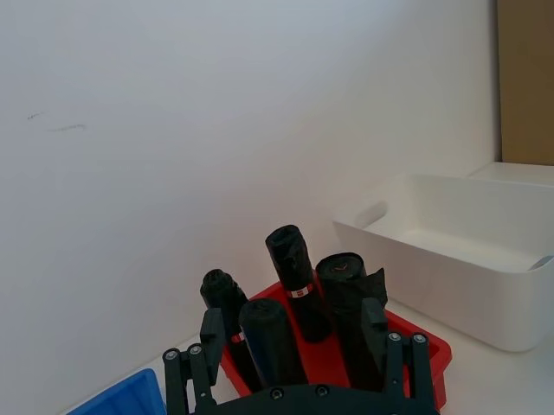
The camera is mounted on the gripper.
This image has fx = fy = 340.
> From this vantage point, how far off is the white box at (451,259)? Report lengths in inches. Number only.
13.9
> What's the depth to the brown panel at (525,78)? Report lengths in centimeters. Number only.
72.5
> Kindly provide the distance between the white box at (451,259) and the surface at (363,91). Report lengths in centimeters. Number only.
37.2
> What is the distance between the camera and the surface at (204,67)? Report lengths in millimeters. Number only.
476
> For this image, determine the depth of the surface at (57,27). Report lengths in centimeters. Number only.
38.8
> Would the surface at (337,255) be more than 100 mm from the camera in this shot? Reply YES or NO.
YES
